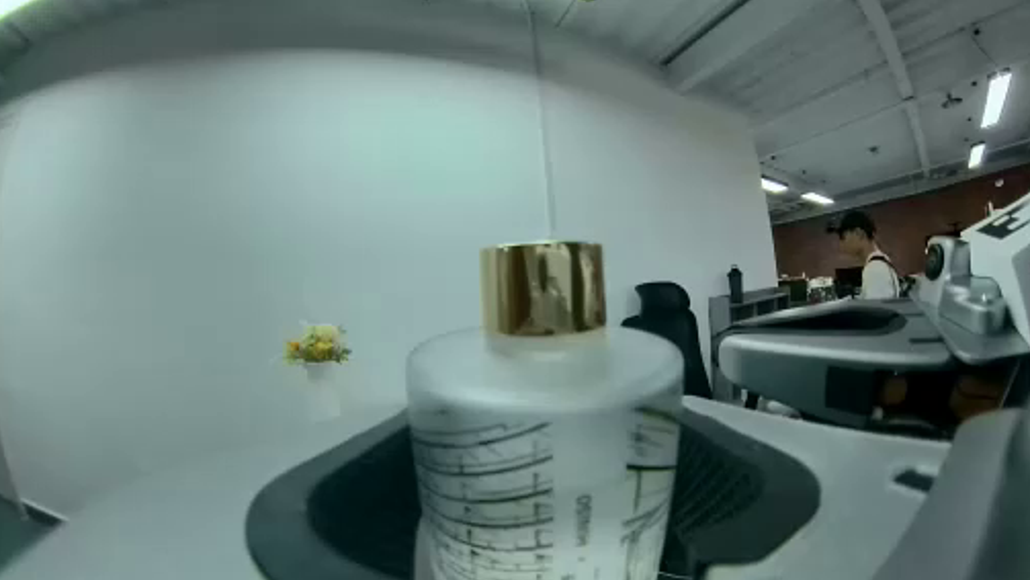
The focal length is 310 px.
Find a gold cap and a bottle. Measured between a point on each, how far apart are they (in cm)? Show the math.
Gold cap: pixel (537, 287), depth ≈ 6.0 cm
Bottle: pixel (547, 415), depth ≈ 5.2 cm
Offset in the image plane ≈ 2.2 cm
Depth offset = 6.0 − 5.2 = 0.8 cm
Straight-line distance = √(offset in the image plane² + depth offset²) = √(2.2² + 0.8²) = 2.3 cm
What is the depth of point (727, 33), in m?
1.527
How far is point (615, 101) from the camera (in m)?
1.639
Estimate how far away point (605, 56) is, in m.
1.690
